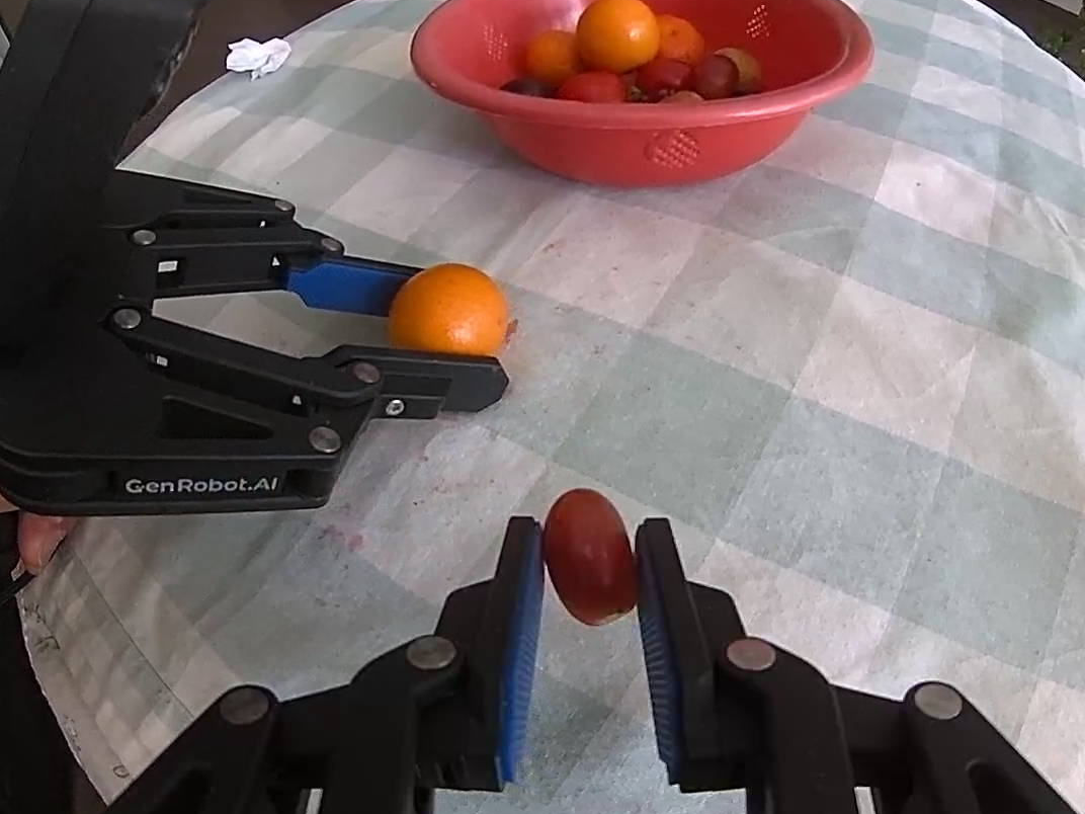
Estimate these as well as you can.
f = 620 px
> In the picture, if the small red tomato @ column 585, row 538 slid a little to the right, would the sideways gap between the small red tomato @ column 585, row 538 and the white tissue widen?
Yes
> Suppose each object is pasted where the other one was. Is the orange @ column 444, row 310 now to the left or right of the white tissue?
Left
